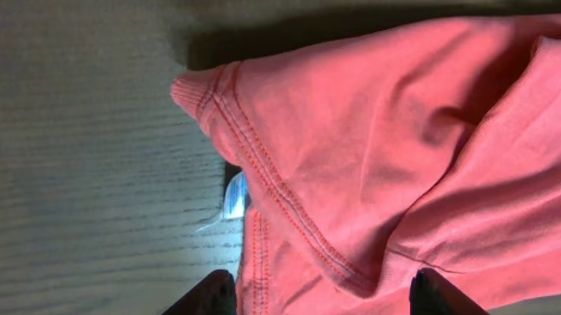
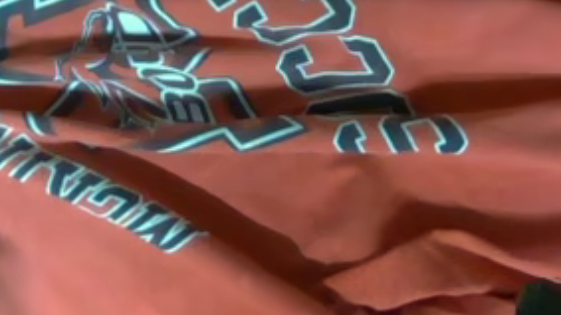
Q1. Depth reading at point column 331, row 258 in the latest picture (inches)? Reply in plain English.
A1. In camera coordinates, point column 331, row 258 in the latest picture has a depth of 13 inches.

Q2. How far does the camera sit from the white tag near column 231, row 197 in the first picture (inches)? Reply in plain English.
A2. The depth of the white tag near column 231, row 197 in the first picture is 8 inches.

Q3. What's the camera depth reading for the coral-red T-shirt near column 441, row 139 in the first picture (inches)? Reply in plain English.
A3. The photo places the coral-red T-shirt near column 441, row 139 in the first picture at a depth of 7 inches.

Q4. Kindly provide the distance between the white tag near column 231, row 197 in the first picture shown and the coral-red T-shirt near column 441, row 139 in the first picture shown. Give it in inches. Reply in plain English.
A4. Straight-line distance, the white tag near column 231, row 197 in the first picture shown to the coral-red T-shirt near column 441, row 139 in the first picture shown: 4 inches.

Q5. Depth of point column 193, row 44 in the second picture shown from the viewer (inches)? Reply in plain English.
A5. From the lens, point column 193, row 44 in the second picture shown is about 12 inches away.

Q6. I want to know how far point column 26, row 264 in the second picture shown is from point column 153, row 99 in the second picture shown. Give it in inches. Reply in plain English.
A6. Measured in 3D, the distance from point column 26, row 264 in the second picture shown to point column 153, row 99 in the second picture shown is 4 inches.

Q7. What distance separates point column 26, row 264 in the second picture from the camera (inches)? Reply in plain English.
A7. The photo places point column 26, row 264 in the second picture at a depth of 13 inches.

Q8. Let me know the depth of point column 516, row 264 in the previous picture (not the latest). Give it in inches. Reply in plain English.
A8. The depth of point column 516, row 264 in the previous picture (not the latest) is 9 inches.

